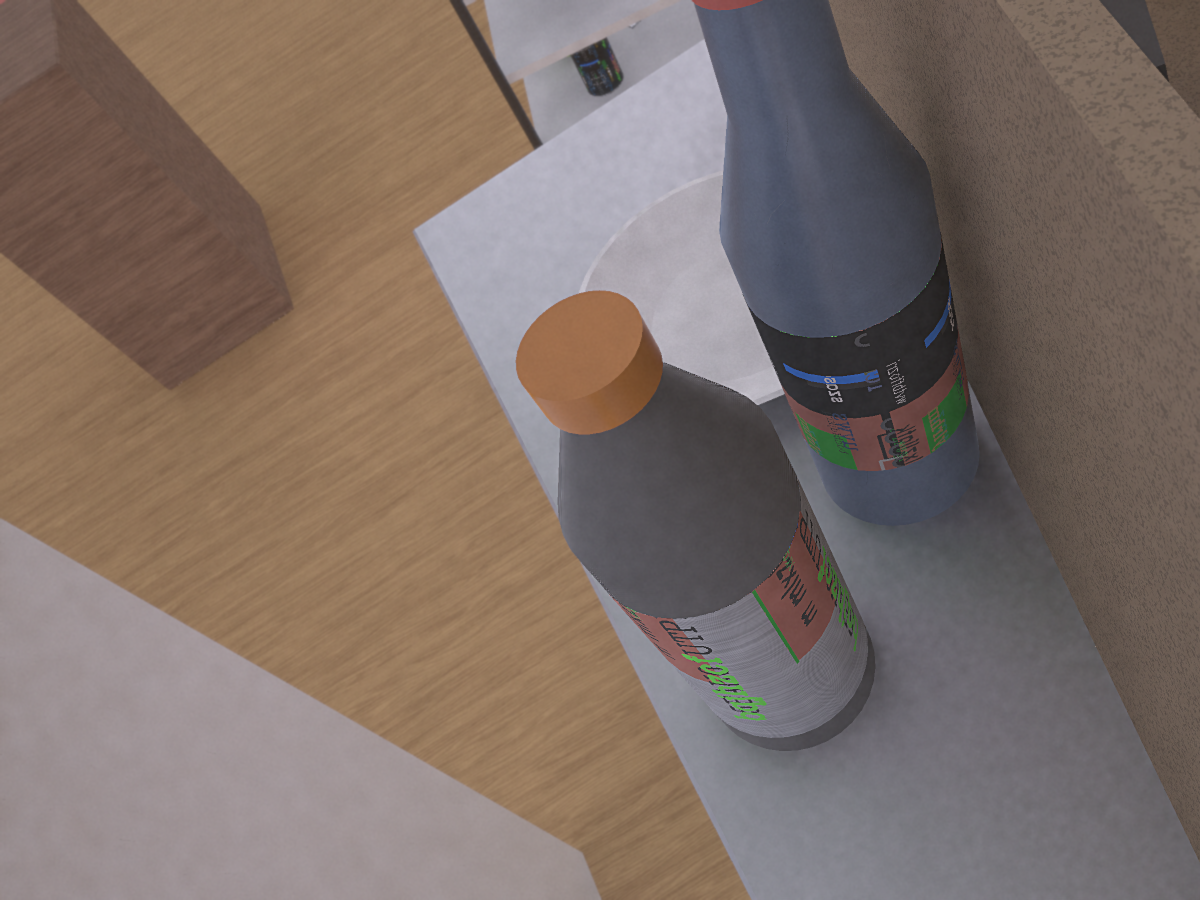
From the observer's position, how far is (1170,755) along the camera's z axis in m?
0.274

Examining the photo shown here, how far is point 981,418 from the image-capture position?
389 millimetres

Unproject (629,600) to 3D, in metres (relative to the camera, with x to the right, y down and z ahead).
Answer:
(0.008, 0.039, 0.263)

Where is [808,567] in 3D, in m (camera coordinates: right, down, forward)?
(0.057, 0.032, 0.276)

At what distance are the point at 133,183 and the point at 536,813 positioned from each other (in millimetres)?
1383

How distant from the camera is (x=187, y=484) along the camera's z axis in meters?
2.061

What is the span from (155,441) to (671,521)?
2.171 m

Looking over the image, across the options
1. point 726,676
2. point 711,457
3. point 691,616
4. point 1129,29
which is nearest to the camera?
point 711,457

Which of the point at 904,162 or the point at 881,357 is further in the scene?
the point at 881,357

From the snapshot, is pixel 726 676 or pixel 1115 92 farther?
pixel 726 676

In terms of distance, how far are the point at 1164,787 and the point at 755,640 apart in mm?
134

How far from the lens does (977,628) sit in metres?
0.347

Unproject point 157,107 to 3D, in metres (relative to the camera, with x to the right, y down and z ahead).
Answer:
(-0.944, -0.731, 2.171)

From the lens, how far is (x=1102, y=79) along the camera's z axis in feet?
0.541

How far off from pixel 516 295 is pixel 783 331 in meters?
0.256

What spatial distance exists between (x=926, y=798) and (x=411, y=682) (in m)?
1.349

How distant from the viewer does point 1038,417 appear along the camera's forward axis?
28.6cm

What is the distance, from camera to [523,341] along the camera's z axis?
0.228m

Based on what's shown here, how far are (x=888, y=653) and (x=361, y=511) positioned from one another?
1.568 m

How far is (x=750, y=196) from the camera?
267mm

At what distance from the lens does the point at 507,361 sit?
1.663 ft

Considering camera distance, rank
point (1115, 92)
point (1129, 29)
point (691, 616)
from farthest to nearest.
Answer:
point (1129, 29) → point (691, 616) → point (1115, 92)
